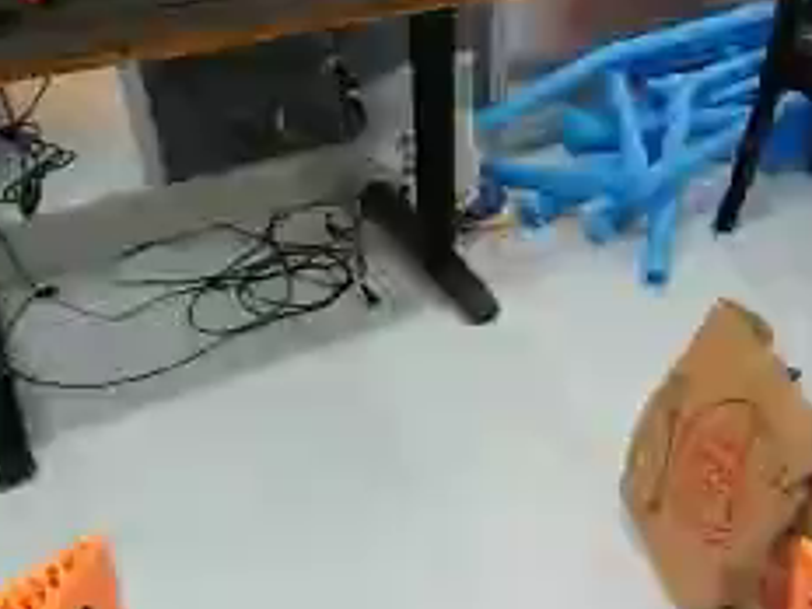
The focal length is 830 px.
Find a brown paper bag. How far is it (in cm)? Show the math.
Location: (740, 474)
Opposite edges: (662, 583), (800, 385)
Size in pixels = √((800 − 662)² + (583 − 385)²) = 241 px
Real size ≈ 34.7 cm
Depth = focal length × real size ÷ size in pixels = 830 × 34.7 ÷ 241 = 119.5 cm
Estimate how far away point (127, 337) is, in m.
1.628
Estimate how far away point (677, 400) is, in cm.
125.8
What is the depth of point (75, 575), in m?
0.159
